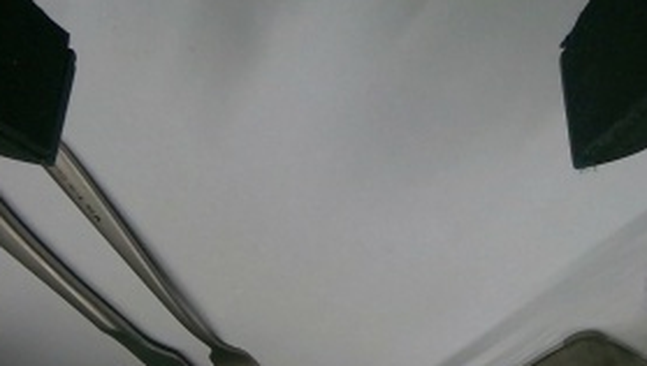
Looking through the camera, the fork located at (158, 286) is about 0.23 m away.
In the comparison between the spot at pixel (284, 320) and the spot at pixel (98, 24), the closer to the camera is the spot at pixel (98, 24).
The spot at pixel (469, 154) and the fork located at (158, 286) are 0.15 m apart.
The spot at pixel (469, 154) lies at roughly 0.16 m from the camera.
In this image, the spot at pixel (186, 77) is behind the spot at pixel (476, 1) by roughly 0.03 m.
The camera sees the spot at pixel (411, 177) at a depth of 0.17 m.
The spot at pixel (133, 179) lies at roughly 0.19 m from the camera.
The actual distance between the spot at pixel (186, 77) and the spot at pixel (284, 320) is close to 0.13 m.
